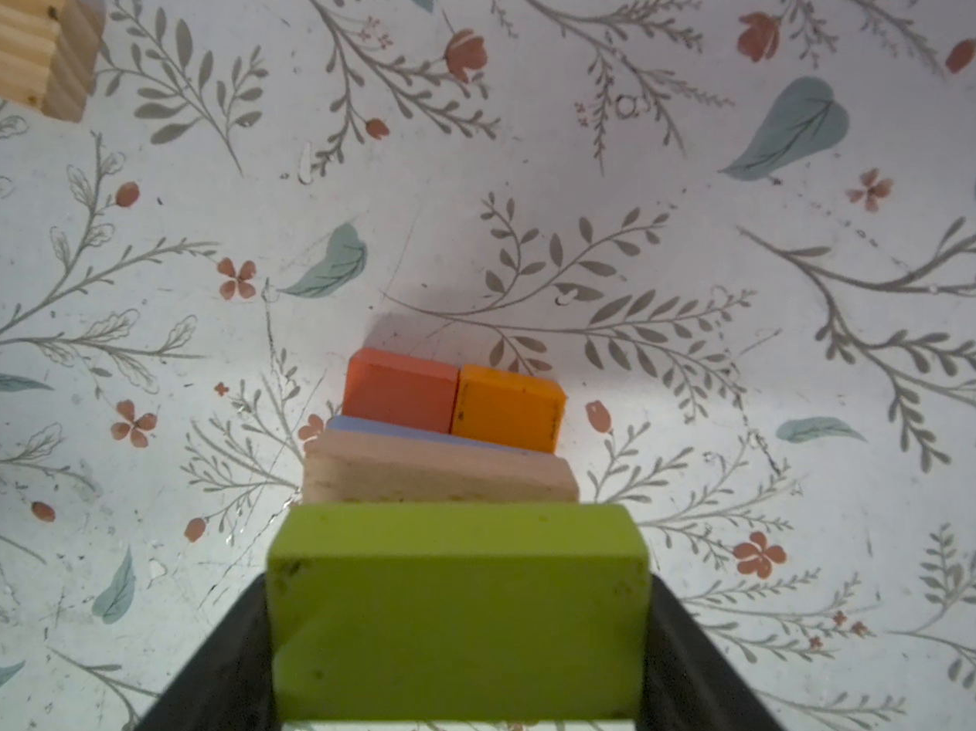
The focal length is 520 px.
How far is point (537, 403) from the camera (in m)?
0.137
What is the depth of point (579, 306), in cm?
14.8
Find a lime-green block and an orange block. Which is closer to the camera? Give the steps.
Lime-green block: at (441, 612), depth ≈ 8.0 cm
Orange block: at (508, 406), depth ≈ 13.8 cm
Compare the depths: 8.0 < 13.8
Closer: lime-green block
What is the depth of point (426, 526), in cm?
8.6
